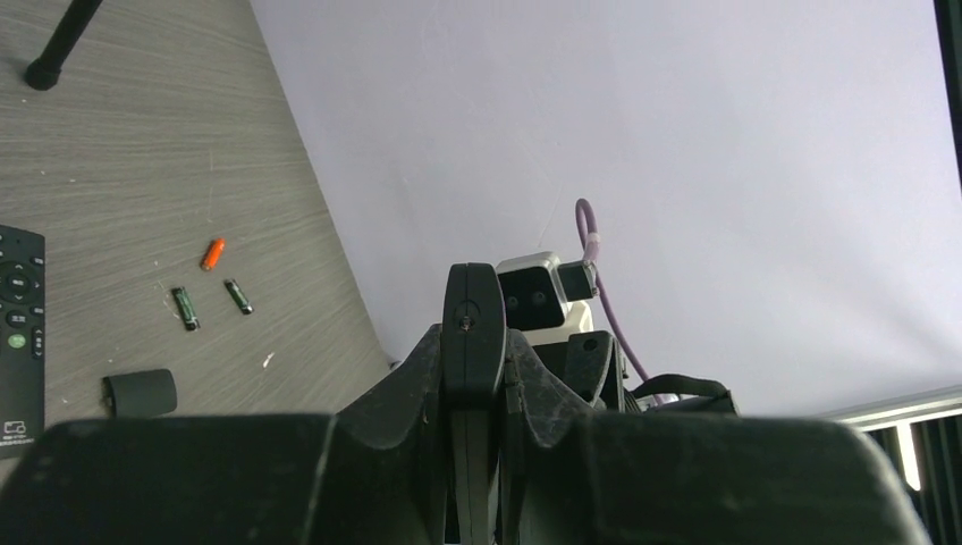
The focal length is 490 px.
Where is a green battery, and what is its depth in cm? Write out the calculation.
Pixel: (182, 298)
Opposite edges: (177, 288), (194, 330)
Span in the image = √((194 − 177)² + (330 − 288)²) = 45 px
True span ≈ 4.3 cm
Depth = focal length × true span / span in the image = 490 × 4.3 / 45 = 46.8 cm
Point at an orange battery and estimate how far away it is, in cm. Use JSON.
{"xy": [209, 263], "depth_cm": 50.6}
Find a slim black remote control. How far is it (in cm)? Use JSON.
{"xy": [22, 244], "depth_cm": 33.1}
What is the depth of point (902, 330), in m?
0.786
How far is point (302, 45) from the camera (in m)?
0.767
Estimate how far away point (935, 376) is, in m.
0.798
